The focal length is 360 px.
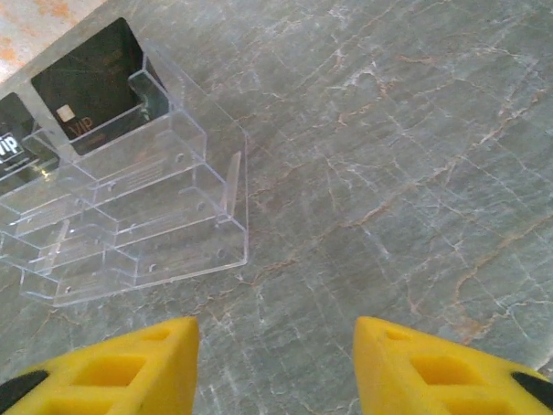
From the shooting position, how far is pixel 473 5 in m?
0.21

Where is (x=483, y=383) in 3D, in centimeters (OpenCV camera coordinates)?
(3.6, 3.0, 6.2)

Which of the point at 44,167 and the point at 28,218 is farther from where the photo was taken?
the point at 28,218

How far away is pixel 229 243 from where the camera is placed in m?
0.24

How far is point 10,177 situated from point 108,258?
0.09 m

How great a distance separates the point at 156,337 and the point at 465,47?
222mm

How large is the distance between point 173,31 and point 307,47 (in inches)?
7.54

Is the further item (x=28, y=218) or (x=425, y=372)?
(x=28, y=218)

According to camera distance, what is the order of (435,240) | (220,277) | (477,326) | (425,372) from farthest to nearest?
(220,277), (435,240), (477,326), (425,372)

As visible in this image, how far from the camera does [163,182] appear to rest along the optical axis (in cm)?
26.4

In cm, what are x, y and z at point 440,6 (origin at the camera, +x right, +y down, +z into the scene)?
(10.5, -12.9, 22.4)

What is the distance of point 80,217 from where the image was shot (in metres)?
0.26

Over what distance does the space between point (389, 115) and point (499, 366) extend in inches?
6.78

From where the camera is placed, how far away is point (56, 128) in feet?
0.76

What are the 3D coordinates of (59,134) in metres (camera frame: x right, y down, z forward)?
(-0.144, -0.048, 0.234)

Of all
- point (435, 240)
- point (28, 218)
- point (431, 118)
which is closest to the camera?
point (435, 240)

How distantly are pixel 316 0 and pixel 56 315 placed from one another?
0.34m

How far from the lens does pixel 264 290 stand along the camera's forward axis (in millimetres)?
212

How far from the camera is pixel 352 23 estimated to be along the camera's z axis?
0.26m

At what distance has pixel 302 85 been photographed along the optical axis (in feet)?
0.85

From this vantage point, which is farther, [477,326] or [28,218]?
[28,218]

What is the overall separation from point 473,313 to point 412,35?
17.3 cm

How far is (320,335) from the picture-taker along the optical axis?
0.612 feet
